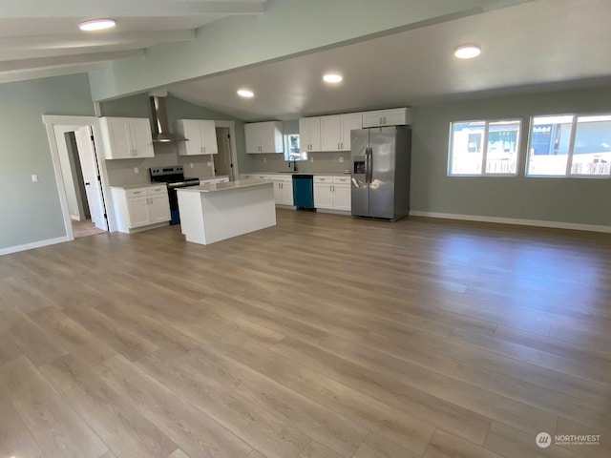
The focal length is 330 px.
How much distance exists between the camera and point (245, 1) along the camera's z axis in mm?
2916

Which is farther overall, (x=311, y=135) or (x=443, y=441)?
(x=311, y=135)

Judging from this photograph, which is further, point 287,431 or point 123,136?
point 123,136

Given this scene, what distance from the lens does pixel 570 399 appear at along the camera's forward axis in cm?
197

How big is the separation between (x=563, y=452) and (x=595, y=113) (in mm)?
5736

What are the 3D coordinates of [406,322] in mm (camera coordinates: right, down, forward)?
(870, 804, 2889)

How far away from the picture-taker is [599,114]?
5.29 meters

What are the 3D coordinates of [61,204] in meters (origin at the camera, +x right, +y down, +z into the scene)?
(-4.29, -0.43, 5.89)

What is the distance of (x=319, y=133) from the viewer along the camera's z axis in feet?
25.4

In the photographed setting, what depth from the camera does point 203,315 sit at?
3141mm

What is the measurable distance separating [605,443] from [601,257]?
3.52 m

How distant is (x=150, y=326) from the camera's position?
2.96 metres

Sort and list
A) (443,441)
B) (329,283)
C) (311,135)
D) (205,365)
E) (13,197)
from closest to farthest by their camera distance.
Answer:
(443,441) → (205,365) → (329,283) → (13,197) → (311,135)

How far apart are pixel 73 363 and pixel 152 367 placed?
0.63 meters

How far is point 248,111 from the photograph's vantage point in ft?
26.0

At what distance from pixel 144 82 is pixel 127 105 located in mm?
2464

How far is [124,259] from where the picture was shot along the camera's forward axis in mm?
4891

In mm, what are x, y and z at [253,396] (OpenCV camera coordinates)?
(-324, 1045, 2086)

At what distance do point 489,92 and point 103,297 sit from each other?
639cm

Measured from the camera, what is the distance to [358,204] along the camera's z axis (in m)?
7.00

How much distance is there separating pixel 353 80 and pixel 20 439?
215 inches

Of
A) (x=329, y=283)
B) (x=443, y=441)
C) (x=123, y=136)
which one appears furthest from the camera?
(x=123, y=136)

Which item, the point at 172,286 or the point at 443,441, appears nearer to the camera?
the point at 443,441
